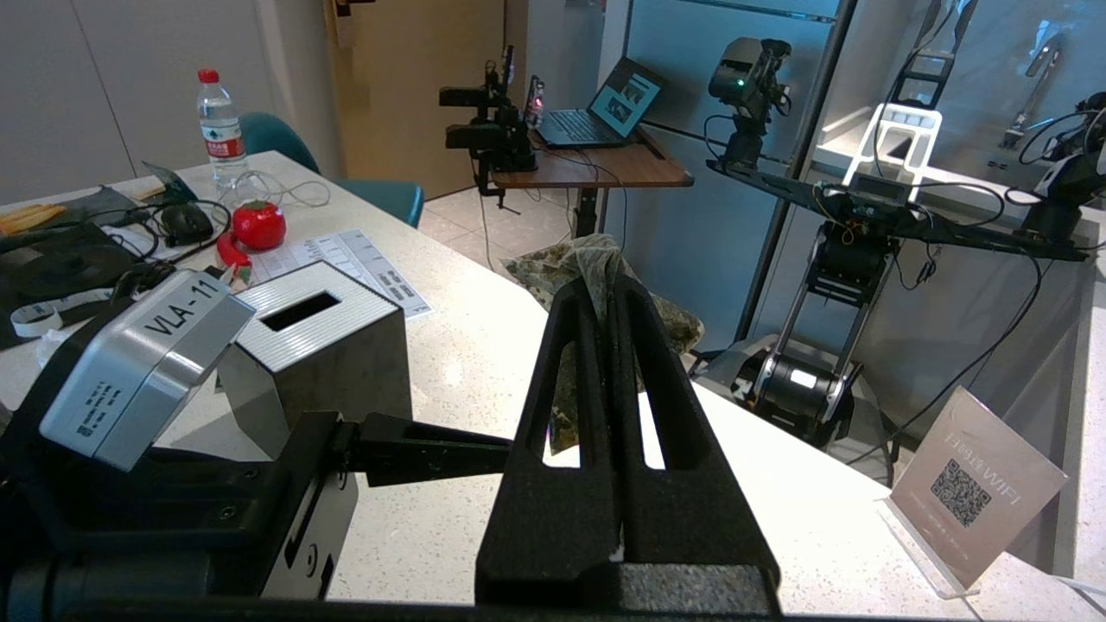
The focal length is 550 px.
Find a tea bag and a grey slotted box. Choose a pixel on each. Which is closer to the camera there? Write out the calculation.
Tea bag: at (587, 254), depth ≈ 12.3 cm
Grey slotted box: at (320, 345), depth ≈ 48.8 cm
Comparison: 12.3 < 48.8
Closer to the camera: tea bag
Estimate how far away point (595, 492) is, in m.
0.08
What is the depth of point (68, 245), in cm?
87.2
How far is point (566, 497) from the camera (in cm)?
7.6
